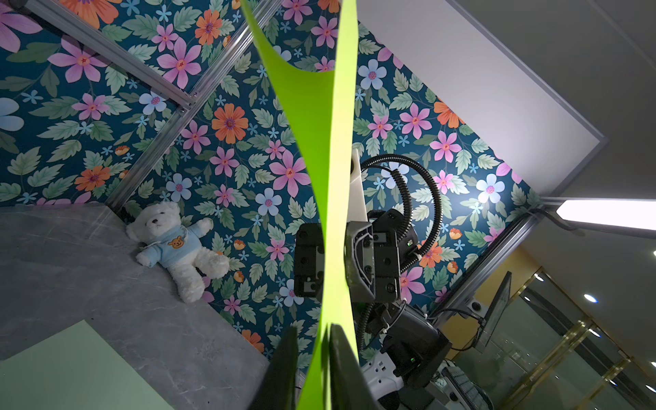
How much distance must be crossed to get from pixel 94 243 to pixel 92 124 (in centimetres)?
28.0

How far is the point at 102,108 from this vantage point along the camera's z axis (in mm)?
535

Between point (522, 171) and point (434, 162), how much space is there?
11.05 inches

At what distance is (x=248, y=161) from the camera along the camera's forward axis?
75.9 cm

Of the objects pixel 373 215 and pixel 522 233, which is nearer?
pixel 373 215

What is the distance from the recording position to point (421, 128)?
72.6 cm

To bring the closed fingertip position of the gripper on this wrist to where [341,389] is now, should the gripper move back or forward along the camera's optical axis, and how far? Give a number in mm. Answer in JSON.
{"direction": "back", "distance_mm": 32}

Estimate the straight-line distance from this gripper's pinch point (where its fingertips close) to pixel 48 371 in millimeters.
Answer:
537

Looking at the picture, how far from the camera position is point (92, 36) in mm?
397

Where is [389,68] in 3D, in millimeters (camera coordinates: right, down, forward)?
(227, -406, 721)

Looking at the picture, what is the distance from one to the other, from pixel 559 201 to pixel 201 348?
3.449 feet

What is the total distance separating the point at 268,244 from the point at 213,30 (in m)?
0.604

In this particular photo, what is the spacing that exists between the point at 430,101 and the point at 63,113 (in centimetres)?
93.0

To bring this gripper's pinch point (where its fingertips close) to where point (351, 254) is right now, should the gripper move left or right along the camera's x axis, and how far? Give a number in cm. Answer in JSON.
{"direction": "right", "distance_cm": 2.9}

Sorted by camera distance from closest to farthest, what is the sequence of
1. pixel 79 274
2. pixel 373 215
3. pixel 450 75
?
pixel 373 215
pixel 79 274
pixel 450 75

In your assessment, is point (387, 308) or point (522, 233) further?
point (522, 233)

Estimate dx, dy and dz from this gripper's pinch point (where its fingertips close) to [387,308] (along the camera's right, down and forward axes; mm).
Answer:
(100, 86, 230)

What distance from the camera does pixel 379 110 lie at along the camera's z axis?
2.392 ft

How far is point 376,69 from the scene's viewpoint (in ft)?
2.372

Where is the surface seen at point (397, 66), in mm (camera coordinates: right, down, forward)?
(254, -412, 720)

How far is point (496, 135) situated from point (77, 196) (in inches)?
49.66

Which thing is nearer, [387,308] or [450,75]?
[387,308]

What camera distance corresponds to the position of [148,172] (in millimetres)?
772

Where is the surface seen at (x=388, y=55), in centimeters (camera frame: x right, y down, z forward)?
(22.6, -44.3, 72.0)

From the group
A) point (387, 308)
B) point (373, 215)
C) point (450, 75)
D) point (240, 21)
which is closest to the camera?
point (373, 215)

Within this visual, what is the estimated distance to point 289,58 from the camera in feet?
2.403

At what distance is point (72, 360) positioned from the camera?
1.284 feet
